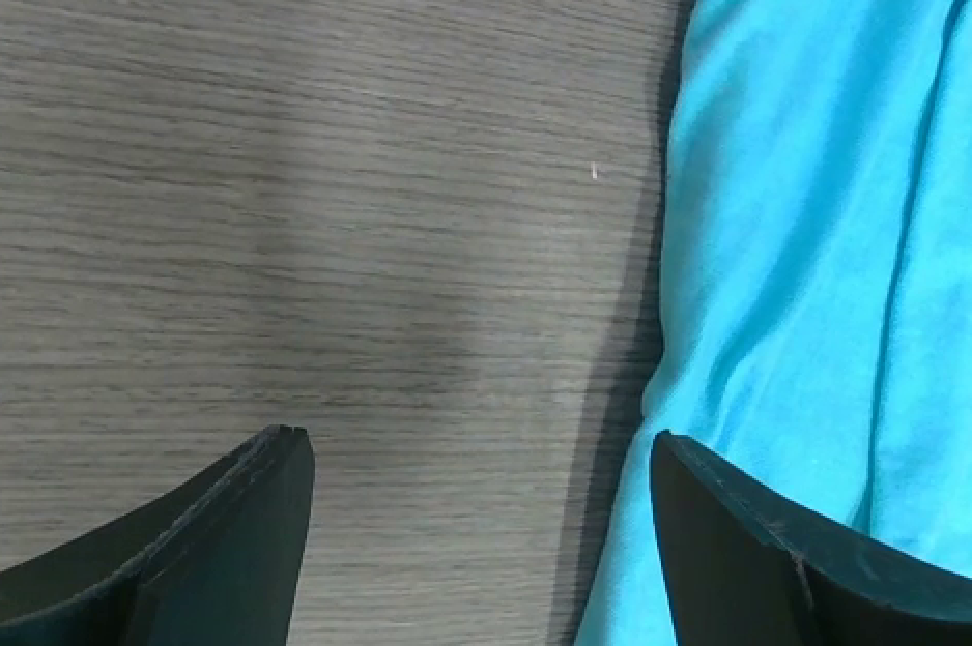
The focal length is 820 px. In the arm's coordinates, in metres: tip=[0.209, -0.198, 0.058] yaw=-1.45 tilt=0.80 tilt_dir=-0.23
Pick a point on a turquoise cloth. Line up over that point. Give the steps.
Turquoise cloth: pixel (912, 237)
Going straight down, the gripper lands at: (416, 409)
Error right in the image: about 0.136 m
Error up in the image: about 0.040 m
Image right, in the arm's axes = (cos(yaw), sin(yaw)) = (cos(-1.45), sin(-1.45)) = (0.121, -0.993)
Image up, in the arm's axes = (-sin(yaw), cos(yaw)) = (0.993, 0.121)
Move = error right * image right + error up * image up = 0.136 * (0.121, -0.993) + 0.040 * (0.993, 0.121) = (0.056, -0.130) m
Target = tip + move = (0.209, -0.198) + (0.056, -0.130) = (0.265, -0.328) m
Distance to move = sqrt(0.056^2 + (-0.130)^2) = 0.142 m
Lined up before moving (within 0.02 m)? 0.142 >= 0.02, so no
